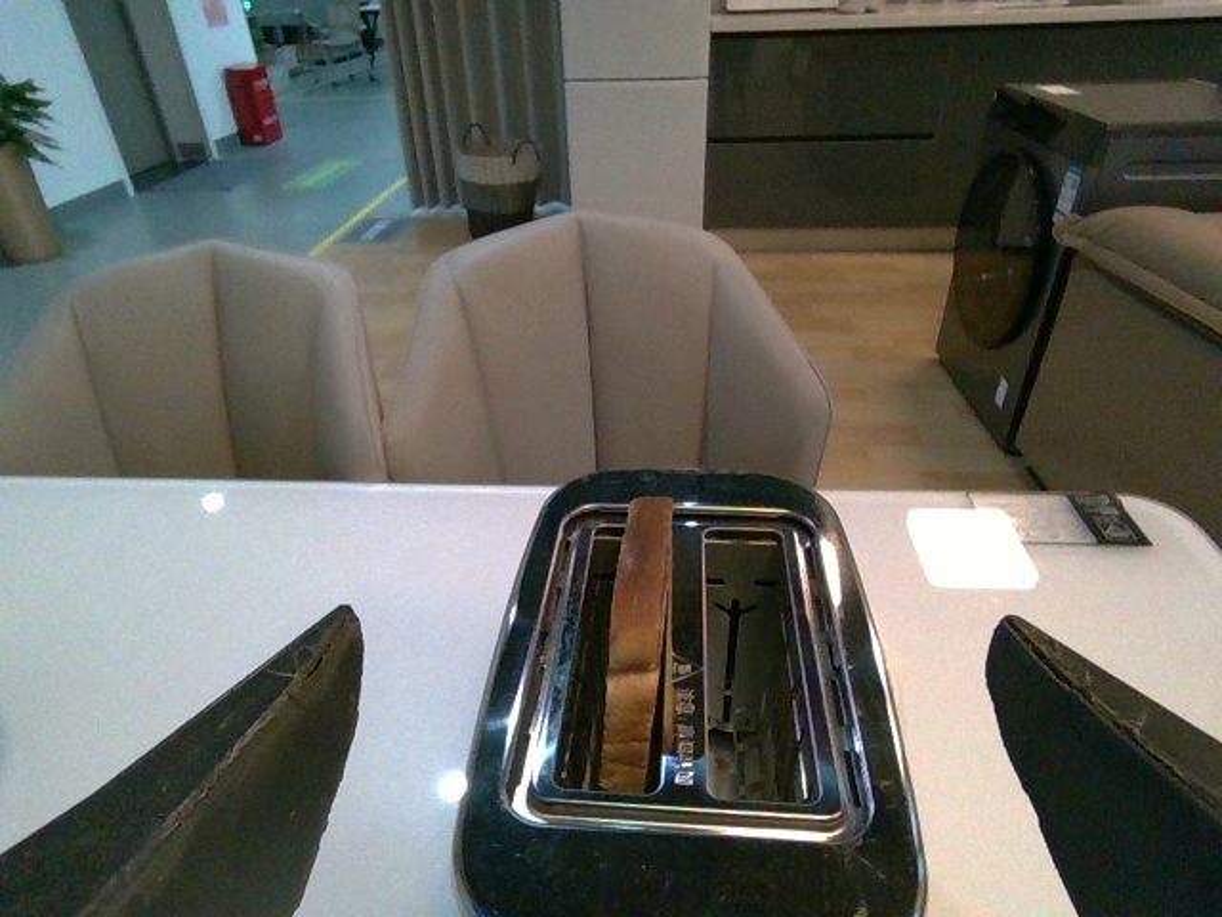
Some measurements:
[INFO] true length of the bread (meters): 0.12
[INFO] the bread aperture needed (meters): 0.02
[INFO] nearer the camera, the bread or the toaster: toaster
